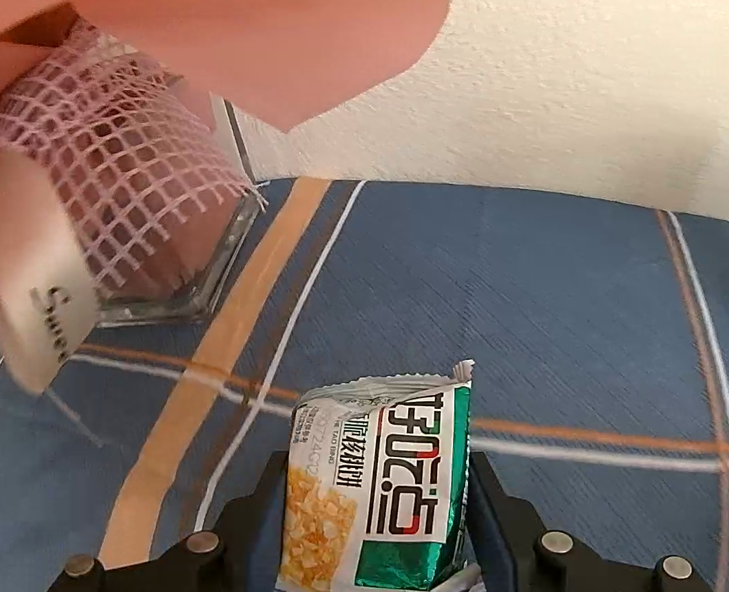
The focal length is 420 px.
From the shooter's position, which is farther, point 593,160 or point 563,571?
point 593,160

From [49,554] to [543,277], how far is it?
251 mm

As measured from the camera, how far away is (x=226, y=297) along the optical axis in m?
0.204

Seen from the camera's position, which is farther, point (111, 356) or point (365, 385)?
point (111, 356)

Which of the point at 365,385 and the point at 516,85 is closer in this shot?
the point at 365,385

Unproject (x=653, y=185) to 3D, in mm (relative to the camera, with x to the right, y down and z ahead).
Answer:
(168, -72, 202)

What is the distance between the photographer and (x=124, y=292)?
0.196 m

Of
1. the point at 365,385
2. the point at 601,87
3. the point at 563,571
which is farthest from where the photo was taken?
the point at 601,87

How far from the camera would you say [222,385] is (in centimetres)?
16.5

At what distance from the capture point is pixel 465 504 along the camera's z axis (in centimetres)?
9.0

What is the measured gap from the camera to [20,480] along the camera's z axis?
0.144 m

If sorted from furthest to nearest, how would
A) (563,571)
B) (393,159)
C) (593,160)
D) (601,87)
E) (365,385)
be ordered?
(393,159), (593,160), (601,87), (365,385), (563,571)

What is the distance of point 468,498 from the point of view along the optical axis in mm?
94

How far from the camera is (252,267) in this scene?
0.216 m

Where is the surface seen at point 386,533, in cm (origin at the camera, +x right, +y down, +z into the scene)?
(0.5, 5.3, 8.5)

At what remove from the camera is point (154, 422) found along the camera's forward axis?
157mm

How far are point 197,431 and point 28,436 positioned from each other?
0.115 m

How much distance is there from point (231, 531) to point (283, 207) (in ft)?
0.676

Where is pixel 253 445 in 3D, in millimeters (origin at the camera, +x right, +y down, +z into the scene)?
(-41, 53, 143)

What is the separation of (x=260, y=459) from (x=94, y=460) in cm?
8.3

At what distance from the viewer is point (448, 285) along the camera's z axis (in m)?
0.183

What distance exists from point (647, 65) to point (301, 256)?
0.695 ft

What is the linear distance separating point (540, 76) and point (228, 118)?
18.2 cm
